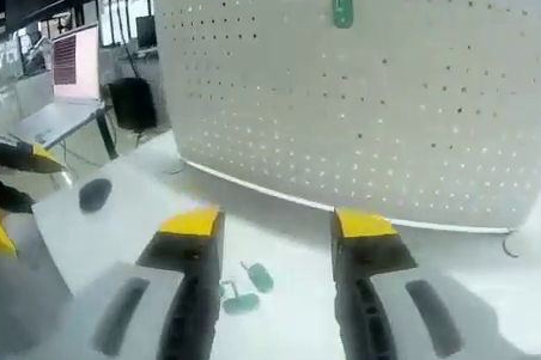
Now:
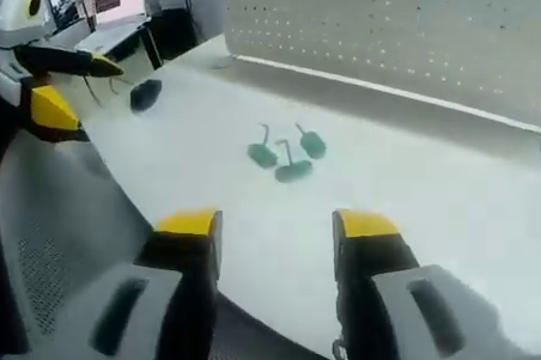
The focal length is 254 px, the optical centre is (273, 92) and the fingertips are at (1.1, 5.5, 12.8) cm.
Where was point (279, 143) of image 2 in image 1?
[225, 282]
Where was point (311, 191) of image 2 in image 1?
[259, 325]
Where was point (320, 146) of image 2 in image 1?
[267, 280]
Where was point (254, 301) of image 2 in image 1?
out of view
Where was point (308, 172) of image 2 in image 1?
[256, 306]
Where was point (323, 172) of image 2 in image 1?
[272, 306]
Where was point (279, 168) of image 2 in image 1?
[226, 300]
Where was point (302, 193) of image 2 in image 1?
[251, 325]
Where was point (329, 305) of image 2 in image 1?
out of view
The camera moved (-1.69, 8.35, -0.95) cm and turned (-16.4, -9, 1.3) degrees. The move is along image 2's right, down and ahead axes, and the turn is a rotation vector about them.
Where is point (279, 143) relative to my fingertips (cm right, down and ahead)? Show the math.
In image 1: (225, 282)
Lens distortion: too large to triangulate
Estimated depth ≈ 34.5 cm
Right of the camera = (x - centre x) × depth / focal length = (279 - 273) × 34.5 / 254 = 0.8 cm
Down from the camera = (y - centre y) × depth / focal length = (143 - 92) × 34.5 / 254 = 6.9 cm
Offset = (right, down, depth) - fingertips = (0.8, 6.9, 34.5) - (1.1, 5.5, 12.8) = (-0.3, 1.4, 21.7) cm
Between the fingers? no
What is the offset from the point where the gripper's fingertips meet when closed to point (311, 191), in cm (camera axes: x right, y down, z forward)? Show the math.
In image 1: (259, 325)
Lens distortion: too large to triangulate
Estimated depth ≈ 27.1 cm
Right of the camera ≈ 4.3 cm
Down from the camera ≈ 11.3 cm
Offset = (right, down, depth) - fingertips = (4.3, 11.3, 27.1) - (1.1, 5.5, 12.8) = (3.2, 5.8, 14.3) cm
Between the fingers? no
